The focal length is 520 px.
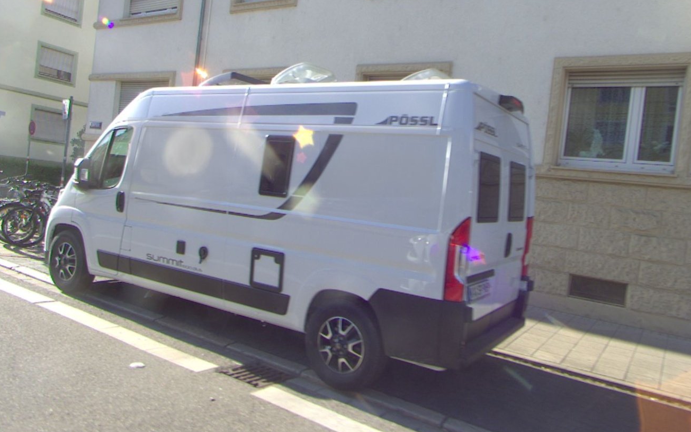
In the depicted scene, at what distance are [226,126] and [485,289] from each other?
2.79m

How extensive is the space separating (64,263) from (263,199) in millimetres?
3173

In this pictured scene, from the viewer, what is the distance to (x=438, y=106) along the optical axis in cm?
389

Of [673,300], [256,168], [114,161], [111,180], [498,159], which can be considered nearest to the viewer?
[498,159]

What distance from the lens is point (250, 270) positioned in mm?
4837

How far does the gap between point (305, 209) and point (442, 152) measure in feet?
4.27

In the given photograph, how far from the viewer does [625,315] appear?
23.9 ft

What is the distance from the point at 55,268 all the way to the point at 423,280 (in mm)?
4958

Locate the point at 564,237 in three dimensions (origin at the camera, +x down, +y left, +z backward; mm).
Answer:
(318, -3298, -7757)

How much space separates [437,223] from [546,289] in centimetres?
482

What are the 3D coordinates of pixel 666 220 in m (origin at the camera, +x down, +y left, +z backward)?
(0.06, -4.42, -7.05)

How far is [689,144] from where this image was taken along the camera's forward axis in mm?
6844

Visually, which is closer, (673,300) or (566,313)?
(673,300)

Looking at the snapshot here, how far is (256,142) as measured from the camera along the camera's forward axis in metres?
4.81

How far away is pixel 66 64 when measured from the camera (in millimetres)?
28440

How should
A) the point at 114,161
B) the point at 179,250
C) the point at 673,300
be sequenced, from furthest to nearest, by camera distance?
the point at 673,300, the point at 114,161, the point at 179,250

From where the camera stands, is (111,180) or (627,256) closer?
(111,180)

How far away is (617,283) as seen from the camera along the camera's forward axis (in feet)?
24.4

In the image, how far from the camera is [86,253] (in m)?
6.16

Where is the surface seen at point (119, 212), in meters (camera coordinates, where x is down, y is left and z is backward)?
(-0.04, 2.48, -5.85)

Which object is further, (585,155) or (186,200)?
(585,155)

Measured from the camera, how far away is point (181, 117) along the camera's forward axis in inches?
212

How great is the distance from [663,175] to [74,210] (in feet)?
25.0
